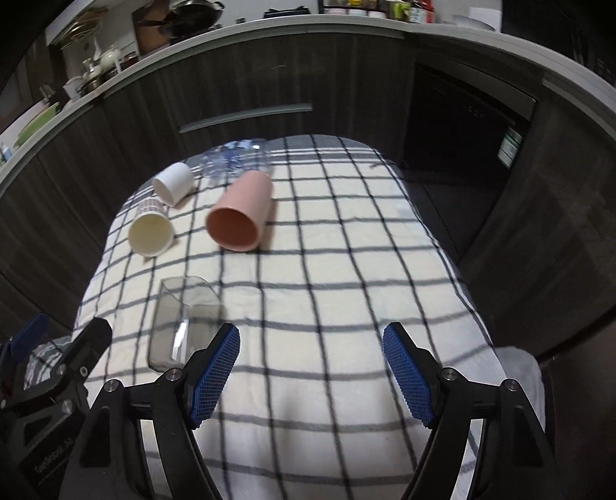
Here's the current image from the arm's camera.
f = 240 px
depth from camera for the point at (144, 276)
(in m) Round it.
0.29
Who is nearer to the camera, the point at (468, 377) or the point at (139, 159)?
point at (468, 377)
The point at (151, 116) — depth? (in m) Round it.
0.77
